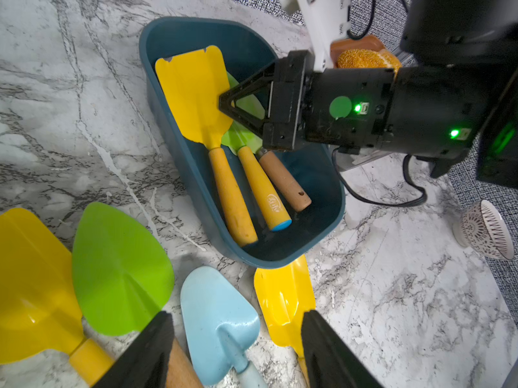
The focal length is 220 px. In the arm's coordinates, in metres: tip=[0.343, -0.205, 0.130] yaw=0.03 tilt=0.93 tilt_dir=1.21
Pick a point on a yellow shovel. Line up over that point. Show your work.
Yellow shovel: pixel (196, 94)
Going straight down, the gripper lands at: (178, 304)
Offset right in the image ≈ -0.003 m
Offset up in the image ≈ 0.189 m
Image right, in the arm's axes = (cos(yaw), sin(yaw)) = (cos(0.03), sin(0.03)) = (1.000, 0.030)
Image up, in the arm's axes = (-sin(yaw), cos(yaw)) = (-0.030, 1.000)
Move = offset right × image right + offset up × image up = -0.003 × (1.000, 0.030) + 0.189 × (-0.030, 1.000) = (-0.009, 0.189) m
Goal = tip + move = (0.343, -0.205) + (-0.009, 0.189) = (0.334, -0.016) m
Length of the move = √((-0.009)² + 0.189²) = 0.189 m
Already lined up (within 0.02 m)? 0.189 ≥ 0.02, so no
